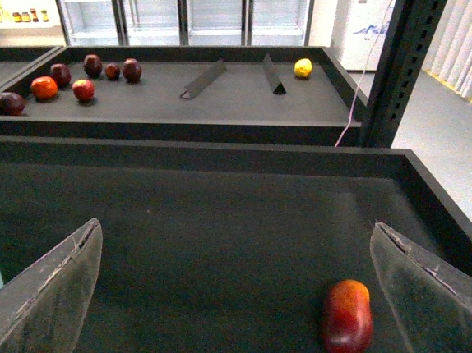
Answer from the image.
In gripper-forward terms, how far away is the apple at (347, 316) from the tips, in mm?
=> Still 206mm.
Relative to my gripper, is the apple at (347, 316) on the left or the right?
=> That's right.
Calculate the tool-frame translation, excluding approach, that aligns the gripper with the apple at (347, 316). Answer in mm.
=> Go 184mm right and 344mm down.
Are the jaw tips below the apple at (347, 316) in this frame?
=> No.
